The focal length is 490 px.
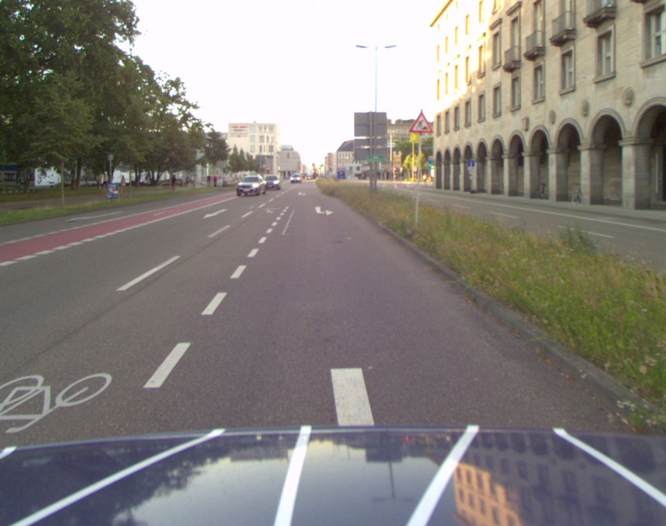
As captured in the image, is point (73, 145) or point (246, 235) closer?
point (246, 235)

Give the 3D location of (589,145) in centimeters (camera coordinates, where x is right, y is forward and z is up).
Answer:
(1341, 2605, 627)

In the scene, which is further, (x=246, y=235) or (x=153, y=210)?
(x=153, y=210)

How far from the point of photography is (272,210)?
2293cm

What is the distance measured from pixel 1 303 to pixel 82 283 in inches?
53.4

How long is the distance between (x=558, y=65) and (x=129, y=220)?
2556cm

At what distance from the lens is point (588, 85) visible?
25784 mm

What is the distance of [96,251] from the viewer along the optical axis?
11.4 m

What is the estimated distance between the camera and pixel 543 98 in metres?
30.6

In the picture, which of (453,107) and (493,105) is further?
(453,107)

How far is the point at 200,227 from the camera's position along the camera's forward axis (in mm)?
16106

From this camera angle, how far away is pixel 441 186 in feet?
193

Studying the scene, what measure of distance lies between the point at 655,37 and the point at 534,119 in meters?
11.5

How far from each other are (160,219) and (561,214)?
17635mm

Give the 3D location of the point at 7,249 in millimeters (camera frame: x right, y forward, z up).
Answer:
(-8038, 11817, 349)

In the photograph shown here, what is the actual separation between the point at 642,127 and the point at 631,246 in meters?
13.0

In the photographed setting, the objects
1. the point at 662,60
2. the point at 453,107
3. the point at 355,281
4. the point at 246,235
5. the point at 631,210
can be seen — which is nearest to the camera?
the point at 355,281

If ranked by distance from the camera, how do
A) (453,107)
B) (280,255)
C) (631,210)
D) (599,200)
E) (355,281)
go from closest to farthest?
(355,281) → (280,255) → (631,210) → (599,200) → (453,107)

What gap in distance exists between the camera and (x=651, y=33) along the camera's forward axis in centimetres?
2092

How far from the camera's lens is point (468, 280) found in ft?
23.3

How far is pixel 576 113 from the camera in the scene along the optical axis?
27.2 metres

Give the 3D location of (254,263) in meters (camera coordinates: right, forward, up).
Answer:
(-1.54, 9.55, 0.05)

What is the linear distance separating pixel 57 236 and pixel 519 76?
31725 mm
